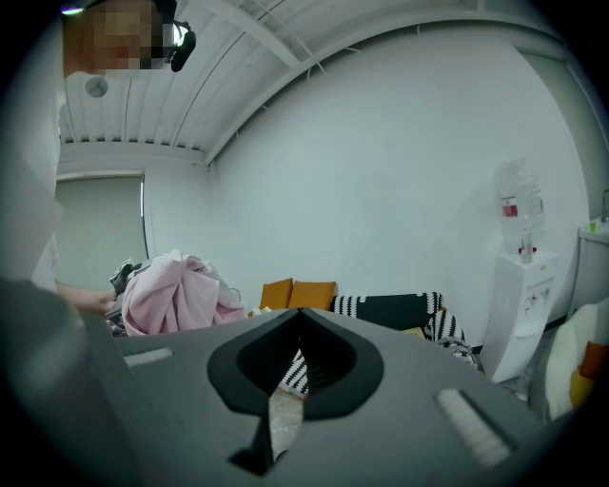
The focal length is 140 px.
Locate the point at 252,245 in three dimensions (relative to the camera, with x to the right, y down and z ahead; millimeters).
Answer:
(-692, 54, 1891)

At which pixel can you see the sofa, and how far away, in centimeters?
(390,311), 97.5 centimeters

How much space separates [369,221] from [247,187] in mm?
1593

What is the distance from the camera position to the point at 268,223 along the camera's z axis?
1.681 metres

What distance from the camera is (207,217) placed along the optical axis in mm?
2255

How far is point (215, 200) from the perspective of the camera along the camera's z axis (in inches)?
90.53

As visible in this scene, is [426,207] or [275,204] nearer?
[426,207]

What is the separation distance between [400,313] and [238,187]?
241.4cm

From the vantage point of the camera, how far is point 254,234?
6.054ft

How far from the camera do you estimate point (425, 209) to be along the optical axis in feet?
2.810

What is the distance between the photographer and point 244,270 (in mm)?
2079

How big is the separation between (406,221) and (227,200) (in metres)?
2.386

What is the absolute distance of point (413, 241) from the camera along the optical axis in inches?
36.76

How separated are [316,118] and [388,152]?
820 mm

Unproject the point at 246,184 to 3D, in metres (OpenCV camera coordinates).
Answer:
(-0.782, -0.802, 1.836)

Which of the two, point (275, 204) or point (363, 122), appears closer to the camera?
point (363, 122)

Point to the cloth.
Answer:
(175, 291)

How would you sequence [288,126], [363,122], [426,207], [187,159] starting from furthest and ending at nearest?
[187,159] → [288,126] → [363,122] → [426,207]

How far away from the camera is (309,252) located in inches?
56.48
